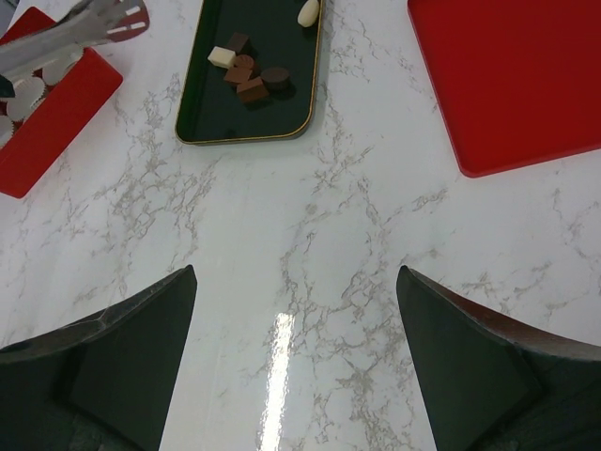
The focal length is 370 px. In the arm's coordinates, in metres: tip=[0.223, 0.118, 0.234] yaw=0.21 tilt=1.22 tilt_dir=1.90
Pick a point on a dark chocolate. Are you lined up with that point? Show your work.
Dark chocolate: at (276, 77)
Where the gripper would land if it went straight down: (367, 320)
Error right in the image ≈ -0.086 m
Error up in the image ≈ 0.287 m
Image right, in the arm's axes = (cos(yaw), sin(yaw)) = (cos(0.21), sin(0.21)) = (0.978, 0.208)
Image up, in the arm's axes = (-sin(yaw), cos(yaw)) = (-0.208, 0.978)
Move = error right × image right + error up × image up = -0.086 × (0.978, 0.208) + 0.287 × (-0.208, 0.978) = (-0.144, 0.263) m
New position = tip + move = (0.223, 0.118) + (-0.144, 0.263) = (0.079, 0.381) m
Length of the move = √((-0.144)² + 0.263²) = 0.300 m
Lined up (within 0.02 m)? 0.300 ≥ 0.02, so no
